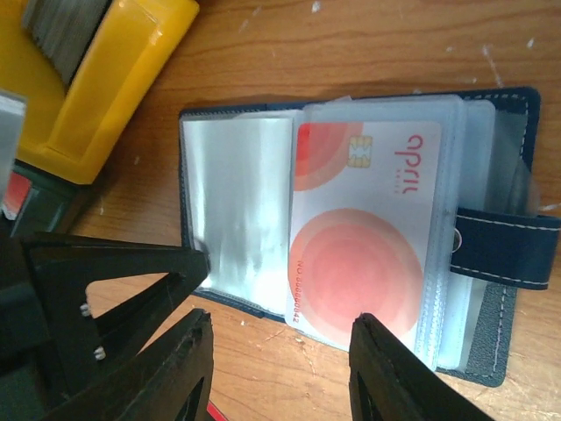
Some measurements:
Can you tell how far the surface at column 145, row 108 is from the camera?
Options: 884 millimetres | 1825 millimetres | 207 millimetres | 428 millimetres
207 millimetres

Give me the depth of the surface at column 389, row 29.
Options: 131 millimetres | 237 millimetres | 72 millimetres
131 millimetres

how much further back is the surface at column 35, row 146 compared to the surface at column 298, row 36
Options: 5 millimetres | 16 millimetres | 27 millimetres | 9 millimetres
27 millimetres

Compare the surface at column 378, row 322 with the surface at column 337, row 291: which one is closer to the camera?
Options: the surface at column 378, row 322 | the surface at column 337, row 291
the surface at column 378, row 322

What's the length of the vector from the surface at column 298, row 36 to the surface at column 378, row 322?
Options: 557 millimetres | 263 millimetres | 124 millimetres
124 millimetres

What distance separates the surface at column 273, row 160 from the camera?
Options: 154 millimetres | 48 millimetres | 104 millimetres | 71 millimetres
154 millimetres

